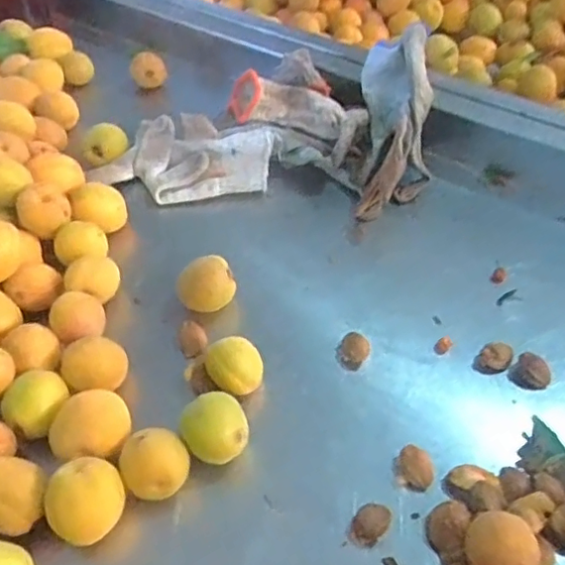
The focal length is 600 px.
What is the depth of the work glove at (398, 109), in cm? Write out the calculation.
Endpoints: (408, 27), (402, 204)
Real size ≈ 15.9 cm
Size in pixels = √((408 - 402)² + (204 - 27)²) = 177 px
Distance = focal length × real size / size in pixels = 600 × 15.9 / 177 = 53.9 cm
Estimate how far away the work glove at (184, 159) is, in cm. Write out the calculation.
Endpoints: (105, 164), (266, 190)
Real size ≈ 15.0 cm
Size in pixels = √((266 - 105)² + (190 - 164)²) = 163 px
Distance = focal length × real size / size in pixels = 600 × 15.0 / 163 = 55.2 cm
